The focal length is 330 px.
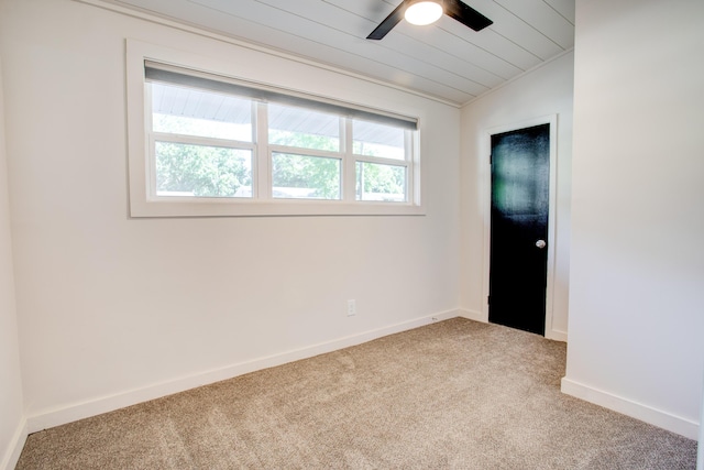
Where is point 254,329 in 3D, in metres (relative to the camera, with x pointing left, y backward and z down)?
(0.74, -2.50, 0.71)

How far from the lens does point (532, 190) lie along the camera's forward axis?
129 inches

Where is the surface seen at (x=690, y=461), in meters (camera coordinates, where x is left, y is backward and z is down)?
(-1.59, -1.56, 1.06)

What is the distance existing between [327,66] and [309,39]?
0.36m

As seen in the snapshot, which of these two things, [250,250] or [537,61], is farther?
[537,61]

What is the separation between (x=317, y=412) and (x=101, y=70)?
2.38 metres

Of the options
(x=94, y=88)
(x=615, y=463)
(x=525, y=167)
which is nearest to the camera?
(x=615, y=463)

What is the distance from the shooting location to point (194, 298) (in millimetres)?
2256

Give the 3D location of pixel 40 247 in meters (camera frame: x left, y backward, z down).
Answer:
(1.71, -1.81, 0.07)

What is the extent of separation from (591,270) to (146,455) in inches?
106

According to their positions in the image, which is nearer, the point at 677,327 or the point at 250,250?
the point at 677,327

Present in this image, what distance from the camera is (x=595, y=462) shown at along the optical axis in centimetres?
155

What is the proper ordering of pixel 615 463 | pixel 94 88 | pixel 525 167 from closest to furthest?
pixel 615 463
pixel 94 88
pixel 525 167

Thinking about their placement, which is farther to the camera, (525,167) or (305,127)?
(525,167)

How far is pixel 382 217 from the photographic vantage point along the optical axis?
3.20 m

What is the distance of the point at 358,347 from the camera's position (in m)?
2.97

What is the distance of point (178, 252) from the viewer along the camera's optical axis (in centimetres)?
220

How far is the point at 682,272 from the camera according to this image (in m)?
1.75

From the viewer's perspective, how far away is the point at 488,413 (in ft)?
6.40

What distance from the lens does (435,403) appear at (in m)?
2.06

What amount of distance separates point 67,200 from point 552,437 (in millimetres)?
2938

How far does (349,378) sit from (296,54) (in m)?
2.49

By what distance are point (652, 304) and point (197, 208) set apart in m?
2.81
